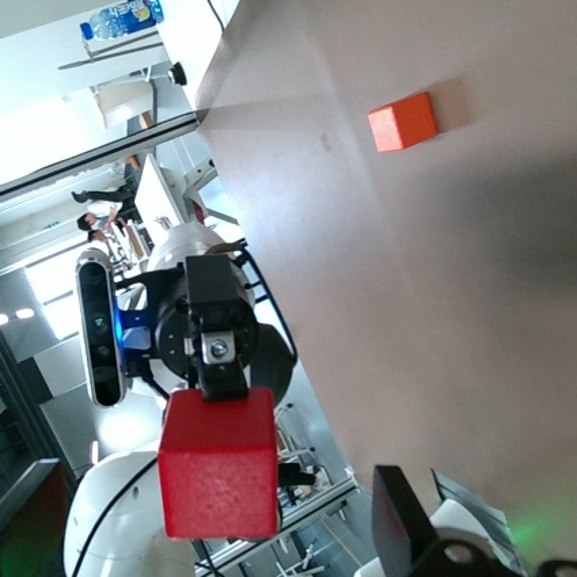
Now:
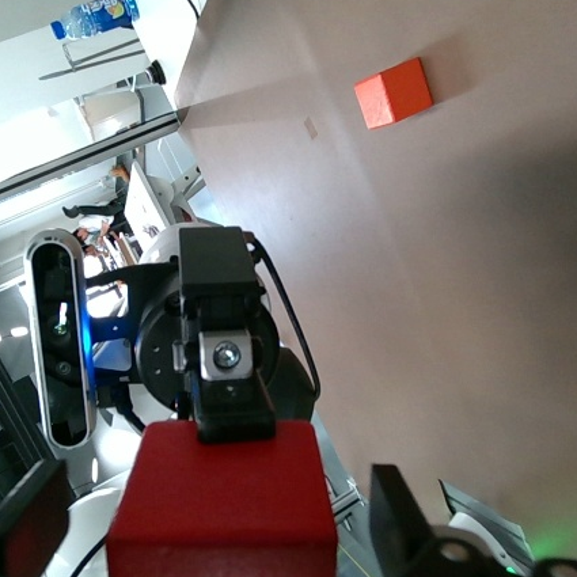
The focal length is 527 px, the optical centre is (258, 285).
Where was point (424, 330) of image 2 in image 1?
[422, 331]
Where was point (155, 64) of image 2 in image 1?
[177, 66]
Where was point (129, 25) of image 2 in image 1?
[153, 27]
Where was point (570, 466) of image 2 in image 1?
[547, 458]
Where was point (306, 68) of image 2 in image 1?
[324, 88]
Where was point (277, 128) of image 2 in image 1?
[294, 138]
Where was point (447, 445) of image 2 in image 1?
[439, 437]
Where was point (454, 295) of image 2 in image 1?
[450, 301]
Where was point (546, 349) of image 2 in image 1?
[529, 354]
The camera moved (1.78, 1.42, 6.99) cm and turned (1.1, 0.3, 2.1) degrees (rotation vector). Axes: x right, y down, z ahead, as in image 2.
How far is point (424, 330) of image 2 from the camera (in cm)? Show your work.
Match in image 1: (422, 331)
Lens distortion: small
Without the rotation = (422, 331) rotated by (-1.1, -0.3, -2.1) degrees = (421, 335)
Parallax in y = 335 − 330 = 5 px, too small to triangulate
Depth ≈ 72.4 cm
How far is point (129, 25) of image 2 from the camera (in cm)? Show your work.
Match in image 1: (153, 27)
Lens distortion: small
Without the rotation = (153, 27) rotated by (-1.1, -0.3, -2.1) degrees = (142, 43)
Parallax in y = 43 − 25 = 18 px
Pixels from centre = 43 − 285 = -242 px
Depth = (focal length × move down − pixels from centre × move ahead) ÷ parallax = (527 × 1.42 − (-242) × 6.99) ÷ 18 = (748.34 − (-1691.58)) ÷ 18 = 2439.92 ÷ 18 = 135.6 cm
